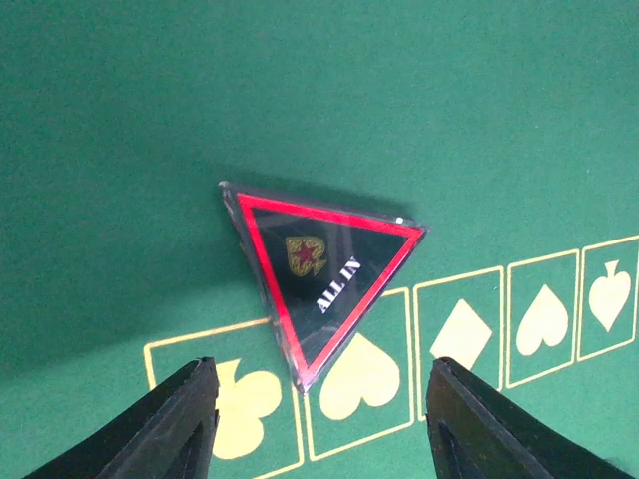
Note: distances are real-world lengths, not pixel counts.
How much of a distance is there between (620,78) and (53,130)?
21.2cm

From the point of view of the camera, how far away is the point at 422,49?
129 mm

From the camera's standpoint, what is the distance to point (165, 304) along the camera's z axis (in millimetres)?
110

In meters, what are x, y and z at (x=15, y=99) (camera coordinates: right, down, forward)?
(-0.071, -0.034, 0.091)

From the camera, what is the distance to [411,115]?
13.1cm

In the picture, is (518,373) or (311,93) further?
(518,373)

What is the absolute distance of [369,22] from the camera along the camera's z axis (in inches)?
4.76

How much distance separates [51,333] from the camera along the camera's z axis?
0.10 metres

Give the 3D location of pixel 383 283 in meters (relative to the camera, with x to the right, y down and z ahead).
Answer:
(0.021, 0.013, 0.124)

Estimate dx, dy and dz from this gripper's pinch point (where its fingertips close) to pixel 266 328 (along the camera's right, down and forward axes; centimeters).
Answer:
(-1.7, -0.8, 2.7)

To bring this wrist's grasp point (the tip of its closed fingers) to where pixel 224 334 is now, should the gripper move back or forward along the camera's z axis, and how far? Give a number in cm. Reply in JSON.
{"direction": "forward", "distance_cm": 2.2}

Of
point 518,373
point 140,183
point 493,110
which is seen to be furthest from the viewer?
point 518,373

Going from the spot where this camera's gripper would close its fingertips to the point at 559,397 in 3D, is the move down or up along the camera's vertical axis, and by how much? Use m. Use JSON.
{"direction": "down", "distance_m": 0.039}

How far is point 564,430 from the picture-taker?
0.617 feet

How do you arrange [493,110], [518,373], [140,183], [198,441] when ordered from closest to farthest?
[198,441]
[140,183]
[493,110]
[518,373]

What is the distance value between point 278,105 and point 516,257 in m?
0.11

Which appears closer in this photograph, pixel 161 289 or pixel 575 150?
pixel 161 289

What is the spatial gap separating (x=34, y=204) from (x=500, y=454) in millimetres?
113

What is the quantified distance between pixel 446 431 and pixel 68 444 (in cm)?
9.9

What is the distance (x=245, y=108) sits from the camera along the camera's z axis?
0.11 metres

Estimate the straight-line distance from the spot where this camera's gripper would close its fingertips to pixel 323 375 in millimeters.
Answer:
39

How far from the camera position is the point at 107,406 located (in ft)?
0.35

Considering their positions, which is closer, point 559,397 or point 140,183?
point 140,183

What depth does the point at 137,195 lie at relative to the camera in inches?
4.07

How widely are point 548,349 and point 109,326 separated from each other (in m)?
0.18

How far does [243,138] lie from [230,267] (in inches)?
1.48

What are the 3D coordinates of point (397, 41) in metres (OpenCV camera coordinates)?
(0.026, -0.065, 0.125)
